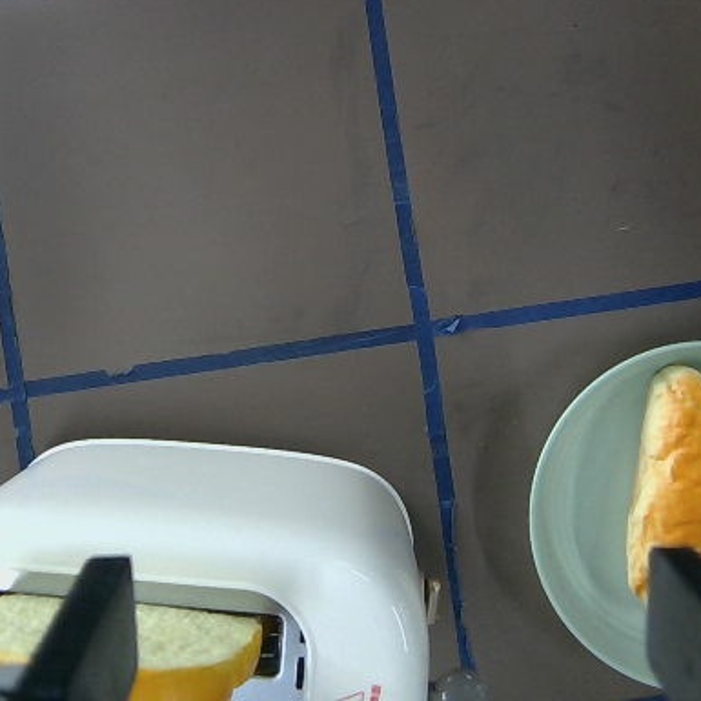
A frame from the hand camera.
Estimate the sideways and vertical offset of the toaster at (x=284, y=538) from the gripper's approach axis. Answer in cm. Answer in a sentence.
To center the toaster at (x=284, y=538) on the tool axis, the gripper moves 2.9 centimeters left and 7.4 centimeters down.
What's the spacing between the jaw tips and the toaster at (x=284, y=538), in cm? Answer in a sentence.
From the end effector fingertips to the toaster it is 20.4 centimeters.
